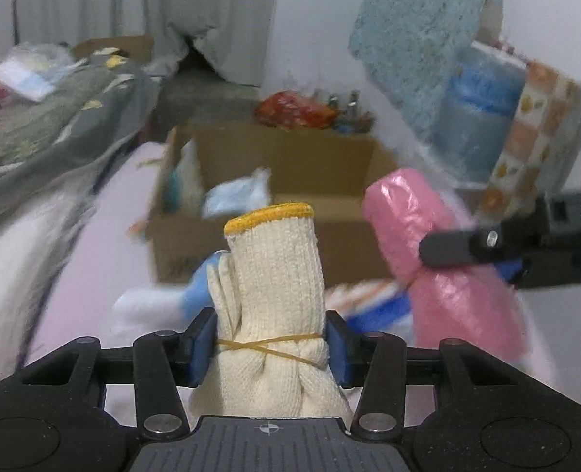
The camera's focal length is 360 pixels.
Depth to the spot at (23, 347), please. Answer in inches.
Maybe 10.9 inches.
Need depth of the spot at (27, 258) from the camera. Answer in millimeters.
Close to 317 millimeters.
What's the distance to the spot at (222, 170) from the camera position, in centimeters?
Estimated at 50.5 centimeters.
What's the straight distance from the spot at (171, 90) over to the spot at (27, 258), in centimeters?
Roughly 225.5 centimeters in a straight line.
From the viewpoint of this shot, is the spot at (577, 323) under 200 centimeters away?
Yep
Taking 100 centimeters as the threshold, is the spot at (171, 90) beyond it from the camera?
Yep
